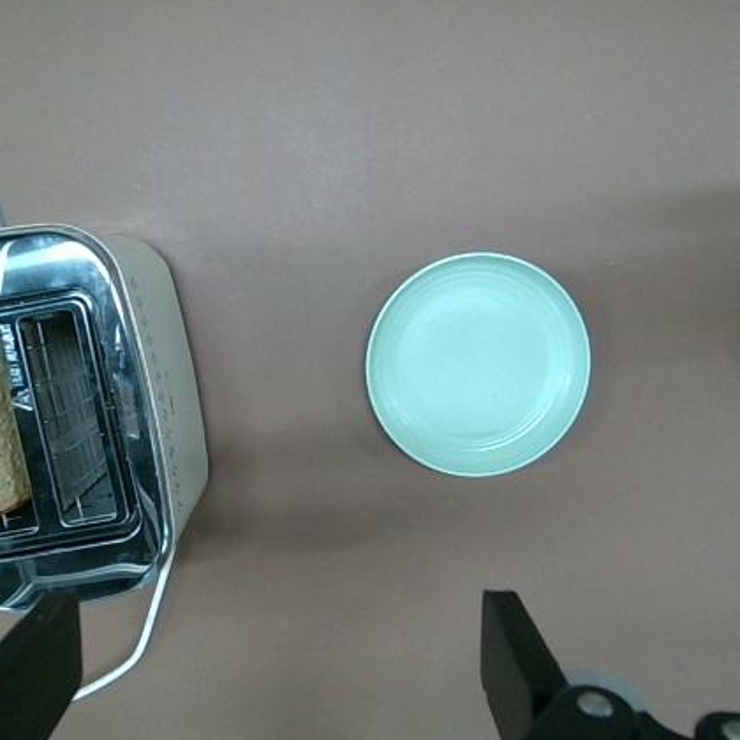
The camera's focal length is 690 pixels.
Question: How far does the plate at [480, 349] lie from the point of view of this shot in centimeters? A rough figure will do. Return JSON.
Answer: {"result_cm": 62}

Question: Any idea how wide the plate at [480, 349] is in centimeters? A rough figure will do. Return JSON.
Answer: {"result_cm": 20}

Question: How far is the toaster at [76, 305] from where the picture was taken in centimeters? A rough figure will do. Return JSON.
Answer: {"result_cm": 43}

